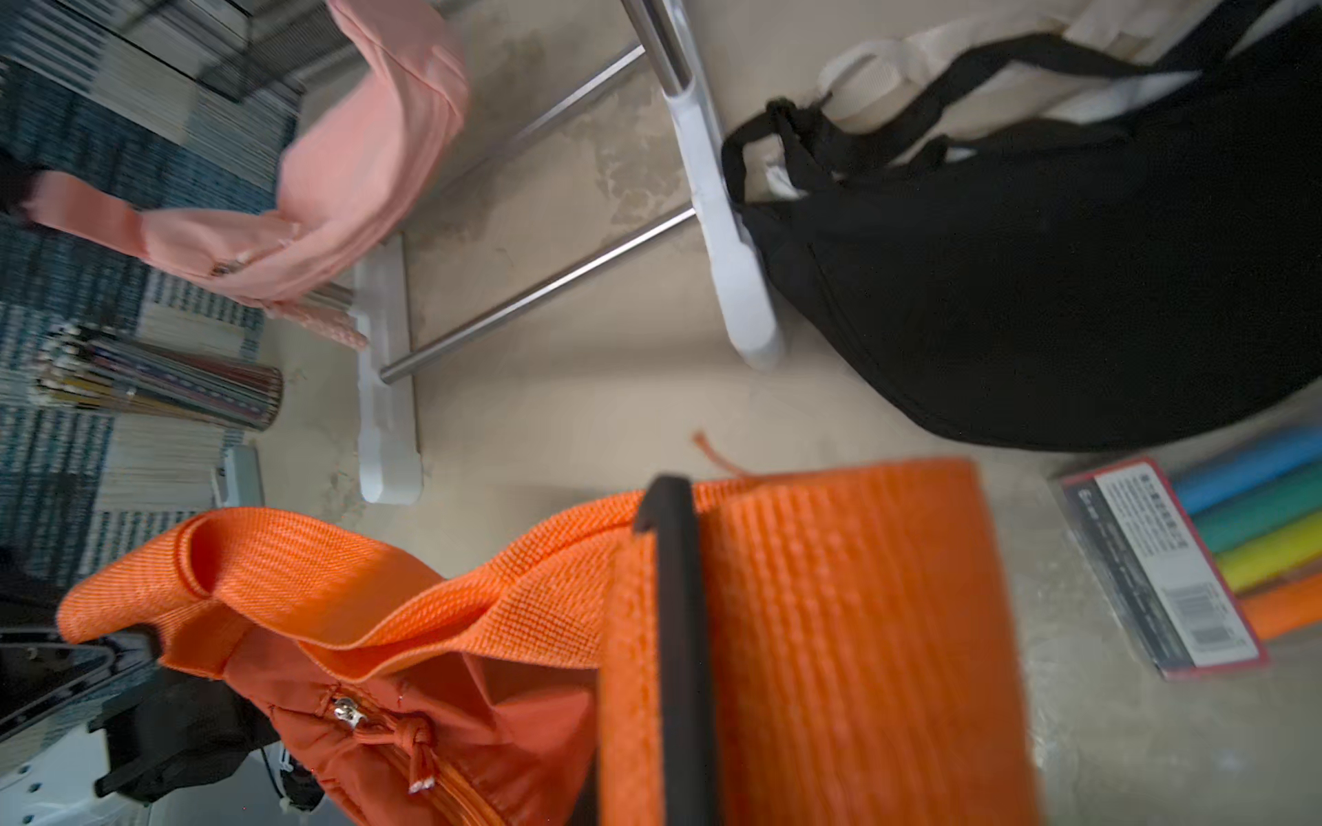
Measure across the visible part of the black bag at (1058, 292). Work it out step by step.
Actual span ≈ 23.3 cm
Opposite edges: (1013, 39), (1086, 449)
Span in the image = √((1086 − 1013)² + (449 − 39)²) = 416 px
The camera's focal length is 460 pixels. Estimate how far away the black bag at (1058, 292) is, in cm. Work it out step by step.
Depth = focal length × actual span / span in the image = 460 × 23.3 / 416 = 25.8 cm
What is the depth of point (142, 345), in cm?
50.7
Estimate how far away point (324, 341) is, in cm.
59.5
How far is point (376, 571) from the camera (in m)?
0.228
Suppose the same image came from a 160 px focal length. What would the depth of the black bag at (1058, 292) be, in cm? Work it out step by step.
Depth = focal length × actual span / span in the image = 160 × 23.3 / 416 = 9.0 cm
